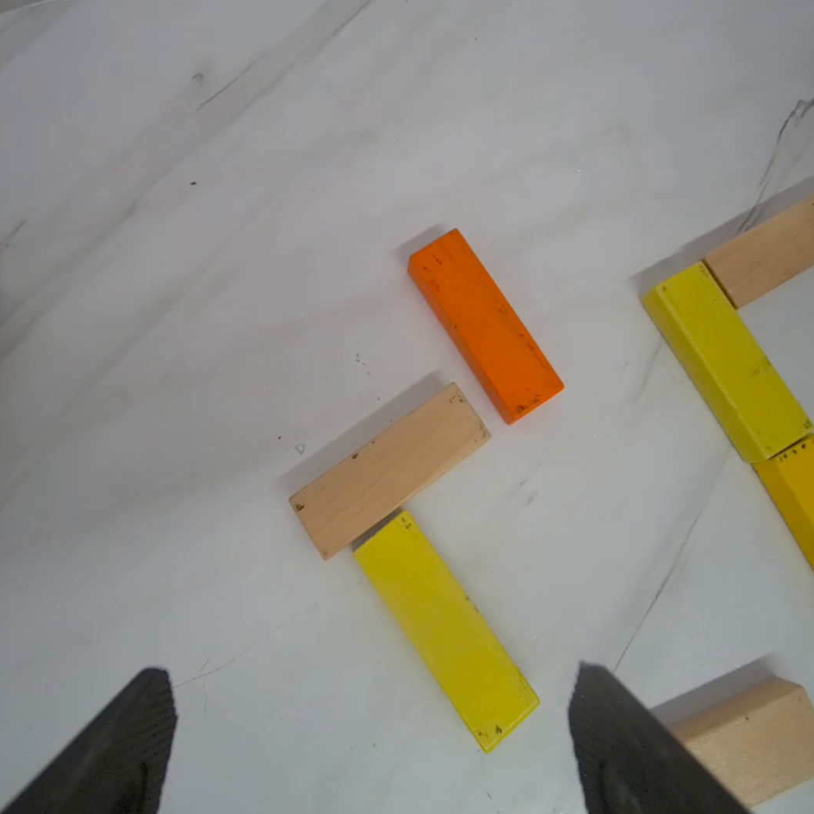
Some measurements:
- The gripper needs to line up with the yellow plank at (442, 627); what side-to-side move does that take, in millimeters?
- right by 27 millimeters
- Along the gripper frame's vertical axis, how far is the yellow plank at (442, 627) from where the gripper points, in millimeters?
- down by 84 millimeters
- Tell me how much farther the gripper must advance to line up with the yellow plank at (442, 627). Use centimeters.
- about 8.9 centimeters
